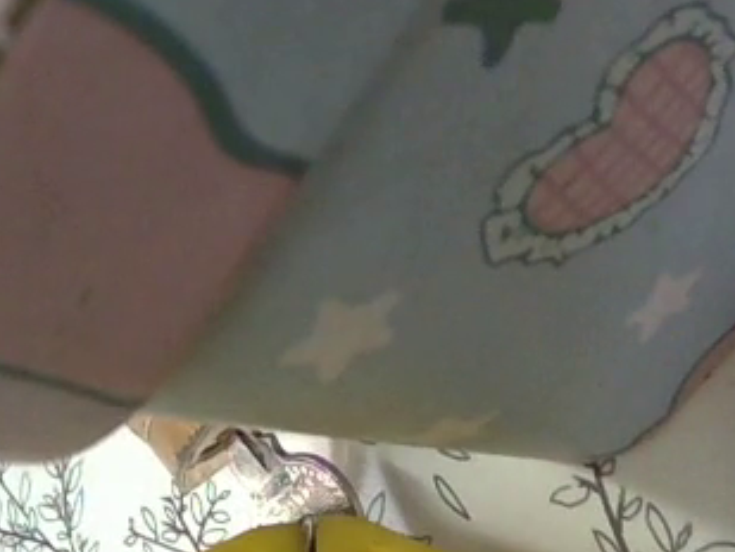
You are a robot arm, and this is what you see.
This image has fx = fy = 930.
**Question:** Relative to the spot at (x=17, y=93), how far back does the spot at (x=667, y=322) sit? (in m) A rough figure will do. Reply in plain English.
**Answer:** Roughly 0.04 m.

**Question:** Tell me the distance from the viewpoint to the thin silvery key at (x=286, y=479). (in m) A rough figure will do. Reply in plain English.
**Answer:** 0.11 m.

**Question:** Let me check the distance from the spot at (x=253, y=93) to the spot at (x=341, y=472). (in m) A rough figure will do. Reply in plain English.
**Answer:** Just about 0.07 m.

